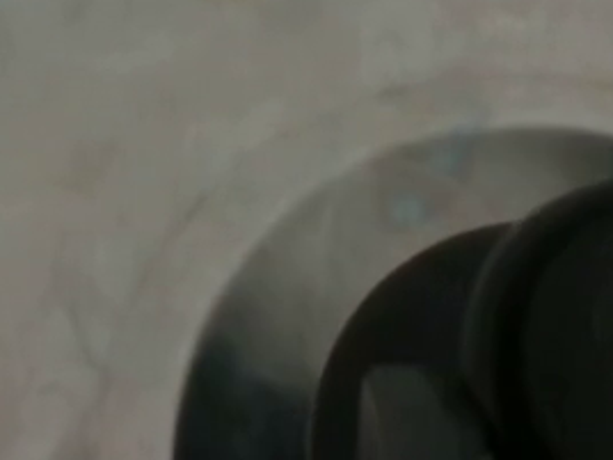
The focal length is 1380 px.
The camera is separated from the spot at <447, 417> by 10 centimeters.
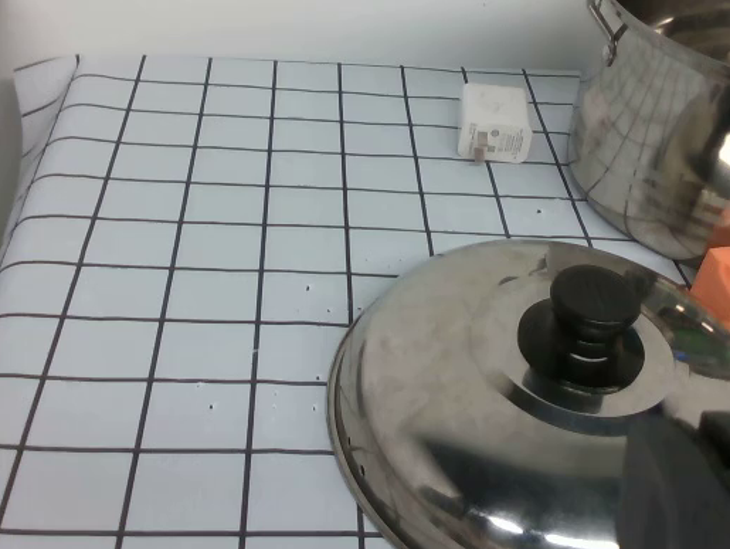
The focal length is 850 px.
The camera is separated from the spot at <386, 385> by 38 centimeters.
